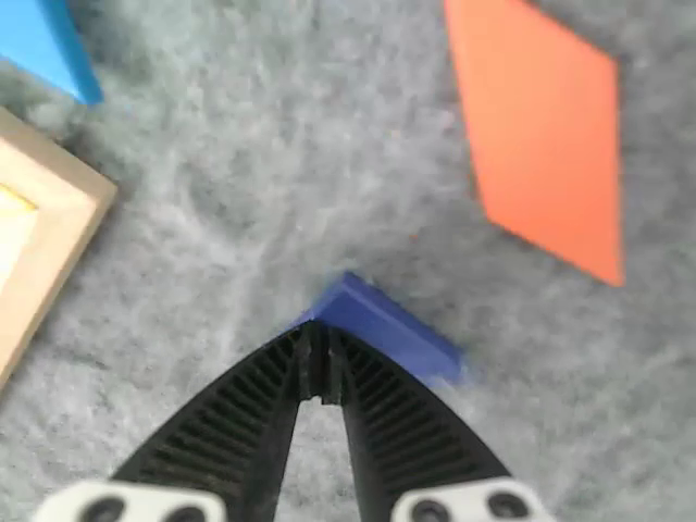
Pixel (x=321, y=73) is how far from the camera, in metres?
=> 0.097 m
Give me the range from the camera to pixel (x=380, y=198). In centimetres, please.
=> 11.0 cm
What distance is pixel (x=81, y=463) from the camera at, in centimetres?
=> 16.9 cm
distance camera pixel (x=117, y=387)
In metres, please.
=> 0.148 m
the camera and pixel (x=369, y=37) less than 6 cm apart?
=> no
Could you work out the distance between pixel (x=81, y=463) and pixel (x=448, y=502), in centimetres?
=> 14.9 cm
